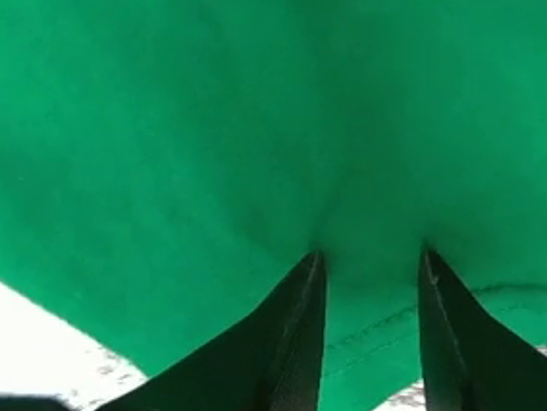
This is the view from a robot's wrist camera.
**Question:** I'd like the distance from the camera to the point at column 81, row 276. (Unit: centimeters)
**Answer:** 16.6 centimeters

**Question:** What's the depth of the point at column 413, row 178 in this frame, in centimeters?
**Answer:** 13.2 centimeters

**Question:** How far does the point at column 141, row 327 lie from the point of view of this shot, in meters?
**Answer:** 0.175 meters

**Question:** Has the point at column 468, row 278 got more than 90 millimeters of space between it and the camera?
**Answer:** Yes

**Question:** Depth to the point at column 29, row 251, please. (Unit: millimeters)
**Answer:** 164 millimeters

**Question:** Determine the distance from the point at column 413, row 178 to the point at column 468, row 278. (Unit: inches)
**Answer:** 1.1 inches

